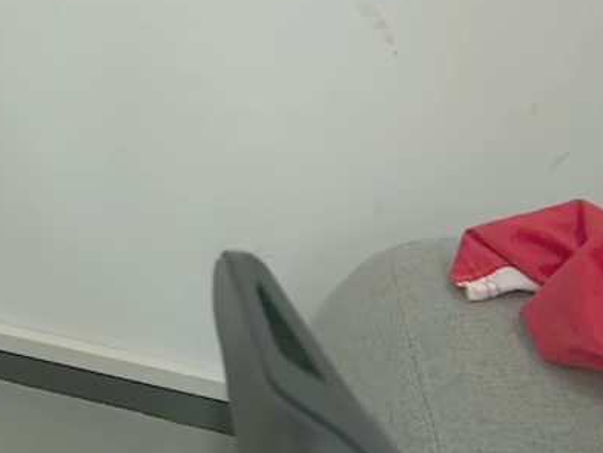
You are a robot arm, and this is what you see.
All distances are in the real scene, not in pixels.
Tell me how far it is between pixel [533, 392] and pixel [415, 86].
12.1 in
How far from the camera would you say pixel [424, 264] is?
19.5 in
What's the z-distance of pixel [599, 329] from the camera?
14.6 in
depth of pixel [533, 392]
15.0 in
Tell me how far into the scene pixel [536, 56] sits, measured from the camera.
24.4 in
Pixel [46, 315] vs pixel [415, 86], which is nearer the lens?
pixel [415, 86]
